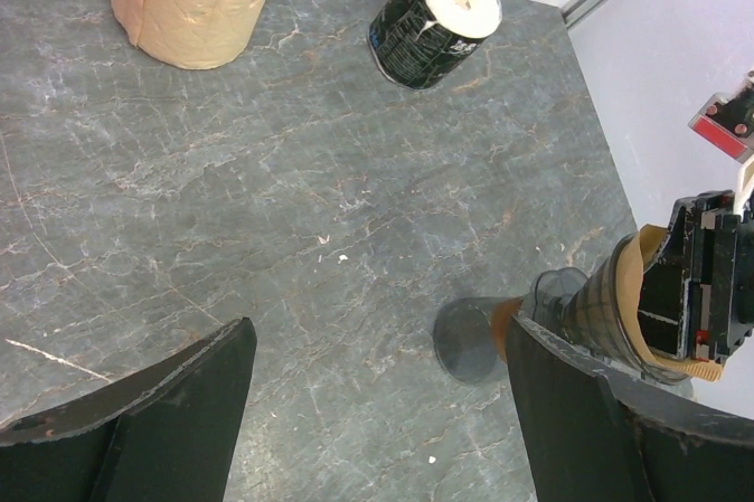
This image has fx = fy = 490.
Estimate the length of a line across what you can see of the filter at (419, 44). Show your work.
Physical size ~ 11.9 cm
Edge pixels: (370, 44), (479, 44)
Size in the image = 479 - 370 = 109 px
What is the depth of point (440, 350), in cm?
47.8
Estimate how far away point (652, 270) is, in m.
0.313
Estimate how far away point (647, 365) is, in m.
0.310
